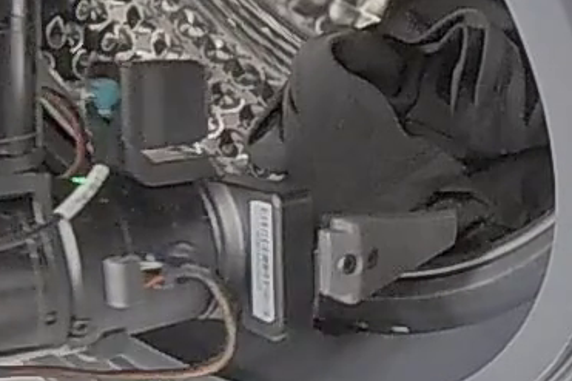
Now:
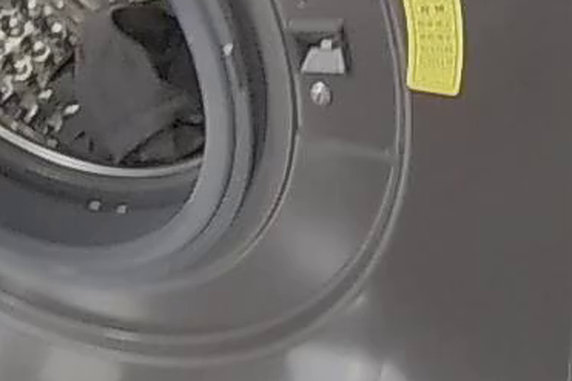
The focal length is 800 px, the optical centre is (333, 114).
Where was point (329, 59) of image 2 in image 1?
out of view
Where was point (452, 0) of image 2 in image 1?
out of view
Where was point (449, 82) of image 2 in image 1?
out of view
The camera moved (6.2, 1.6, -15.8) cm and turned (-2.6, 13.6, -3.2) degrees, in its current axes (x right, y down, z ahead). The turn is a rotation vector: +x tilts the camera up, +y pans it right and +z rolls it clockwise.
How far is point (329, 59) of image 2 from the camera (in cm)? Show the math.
Same point in image 1: out of view, so can't triangulate
Estimated depth ≈ 30.3 cm
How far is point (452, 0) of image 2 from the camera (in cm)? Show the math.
Same point in image 1: out of view, so can't triangulate
Estimated depth ≈ 26.3 cm
